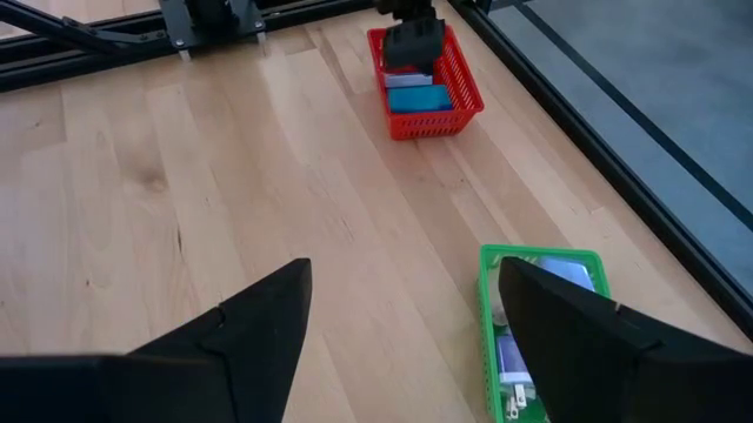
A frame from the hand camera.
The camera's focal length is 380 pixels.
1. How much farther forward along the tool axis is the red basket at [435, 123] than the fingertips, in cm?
36.1cm.
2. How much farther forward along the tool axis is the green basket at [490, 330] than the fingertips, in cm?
16.5cm.
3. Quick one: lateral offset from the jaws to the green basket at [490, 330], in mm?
Right: 84mm.
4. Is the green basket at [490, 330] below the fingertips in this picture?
Yes.
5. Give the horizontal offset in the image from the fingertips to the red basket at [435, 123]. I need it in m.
Right: 0.060m.
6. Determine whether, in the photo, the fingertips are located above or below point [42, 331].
Above.
